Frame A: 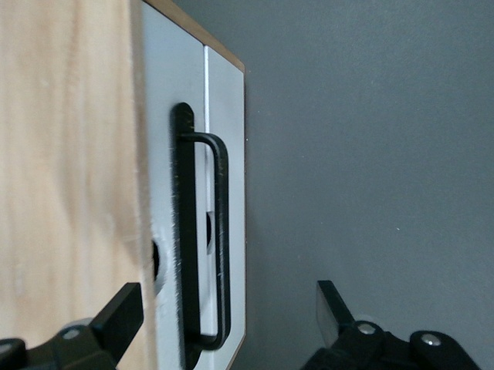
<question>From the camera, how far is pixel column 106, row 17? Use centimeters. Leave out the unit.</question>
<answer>16.0</answer>
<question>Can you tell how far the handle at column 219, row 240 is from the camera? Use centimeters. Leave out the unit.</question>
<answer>21.9</answer>
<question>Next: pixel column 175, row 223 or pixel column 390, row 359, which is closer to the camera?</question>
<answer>pixel column 390, row 359</answer>
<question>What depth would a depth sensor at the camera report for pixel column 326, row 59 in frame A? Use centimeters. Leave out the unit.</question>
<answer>32.8</answer>
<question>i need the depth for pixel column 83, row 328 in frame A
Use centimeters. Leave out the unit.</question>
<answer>11.2</answer>
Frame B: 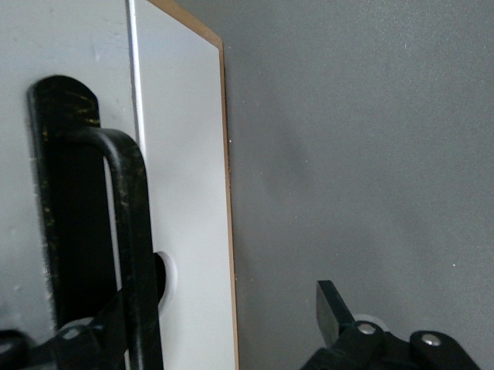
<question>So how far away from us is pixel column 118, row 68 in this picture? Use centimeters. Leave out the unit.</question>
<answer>15.0</answer>
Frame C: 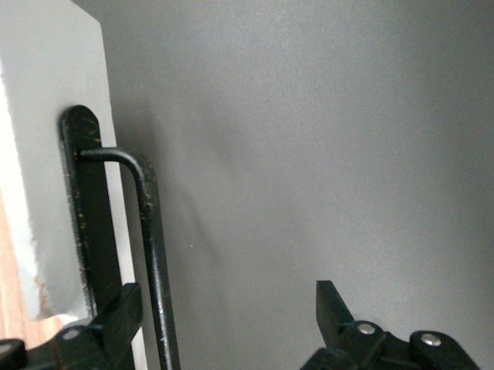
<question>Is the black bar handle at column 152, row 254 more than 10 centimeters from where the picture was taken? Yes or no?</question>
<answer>Yes</answer>
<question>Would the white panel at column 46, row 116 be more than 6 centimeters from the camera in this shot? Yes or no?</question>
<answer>Yes</answer>
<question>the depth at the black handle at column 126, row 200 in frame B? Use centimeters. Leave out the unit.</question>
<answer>11.2</answer>
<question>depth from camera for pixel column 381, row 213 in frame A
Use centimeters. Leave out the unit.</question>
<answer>33.4</answer>
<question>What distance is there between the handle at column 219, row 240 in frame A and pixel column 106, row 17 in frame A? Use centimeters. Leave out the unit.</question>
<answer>15.3</answer>
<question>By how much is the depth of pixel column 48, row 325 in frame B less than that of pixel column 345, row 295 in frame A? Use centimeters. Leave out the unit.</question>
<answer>23.8</answer>
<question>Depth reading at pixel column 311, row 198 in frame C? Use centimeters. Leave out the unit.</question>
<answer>28.7</answer>
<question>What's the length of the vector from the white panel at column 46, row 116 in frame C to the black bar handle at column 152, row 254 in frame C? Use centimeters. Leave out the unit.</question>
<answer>7.6</answer>
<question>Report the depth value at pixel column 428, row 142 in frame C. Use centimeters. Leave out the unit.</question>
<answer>27.0</answer>
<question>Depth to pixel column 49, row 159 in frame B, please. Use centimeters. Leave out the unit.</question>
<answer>11.6</answer>
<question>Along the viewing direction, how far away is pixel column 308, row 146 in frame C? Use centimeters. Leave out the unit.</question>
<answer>28.0</answer>
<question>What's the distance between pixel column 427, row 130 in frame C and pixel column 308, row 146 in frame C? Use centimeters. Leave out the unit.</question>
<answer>10.7</answer>
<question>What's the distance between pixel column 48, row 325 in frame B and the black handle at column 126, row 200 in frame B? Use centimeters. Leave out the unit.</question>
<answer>6.3</answer>
